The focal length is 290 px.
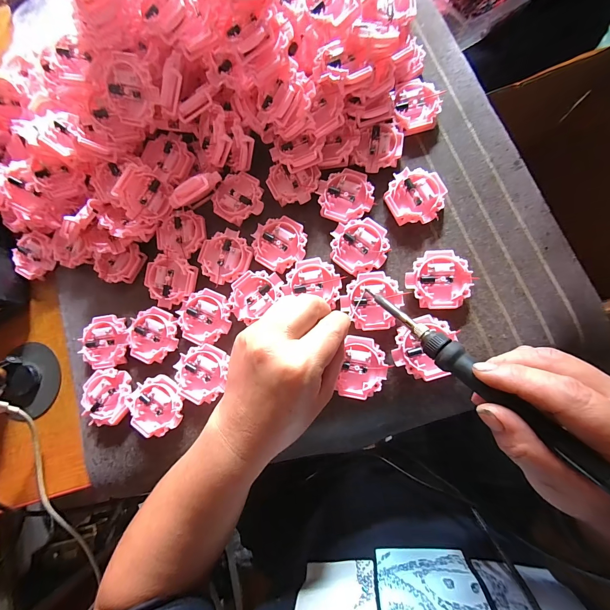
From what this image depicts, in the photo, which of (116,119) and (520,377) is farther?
(116,119)

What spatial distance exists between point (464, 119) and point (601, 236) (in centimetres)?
57.7

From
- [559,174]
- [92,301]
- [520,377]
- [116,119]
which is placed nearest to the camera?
[520,377]

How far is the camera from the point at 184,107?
0.869 ft

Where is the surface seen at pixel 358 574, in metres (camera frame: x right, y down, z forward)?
(0.048, 0.240, 0.256)

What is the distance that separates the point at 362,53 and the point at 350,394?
300 mm

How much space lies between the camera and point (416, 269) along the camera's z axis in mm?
260

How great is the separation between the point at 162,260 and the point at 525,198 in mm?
354

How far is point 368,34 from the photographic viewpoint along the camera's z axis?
24.7 centimetres

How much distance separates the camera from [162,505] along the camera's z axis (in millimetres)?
233

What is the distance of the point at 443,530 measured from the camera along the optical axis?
0.955 ft

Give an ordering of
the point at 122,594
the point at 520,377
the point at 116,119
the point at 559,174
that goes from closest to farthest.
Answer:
the point at 520,377
the point at 122,594
the point at 116,119
the point at 559,174

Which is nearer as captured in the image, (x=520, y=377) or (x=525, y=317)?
(x=520, y=377)

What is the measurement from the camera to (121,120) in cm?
27.0

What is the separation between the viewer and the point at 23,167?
28.7 centimetres

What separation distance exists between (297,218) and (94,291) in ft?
0.78

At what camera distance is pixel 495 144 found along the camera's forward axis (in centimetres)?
28.2

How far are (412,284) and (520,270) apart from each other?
97 mm

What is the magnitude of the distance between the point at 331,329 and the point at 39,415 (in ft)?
1.09

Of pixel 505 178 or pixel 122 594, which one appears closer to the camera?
pixel 122 594

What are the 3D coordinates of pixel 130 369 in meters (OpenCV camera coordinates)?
(-0.179, 0.066, 0.296)

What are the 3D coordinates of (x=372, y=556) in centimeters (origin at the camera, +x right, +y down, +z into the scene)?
(6.5, 24.2, 27.7)

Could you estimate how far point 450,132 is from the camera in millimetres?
290
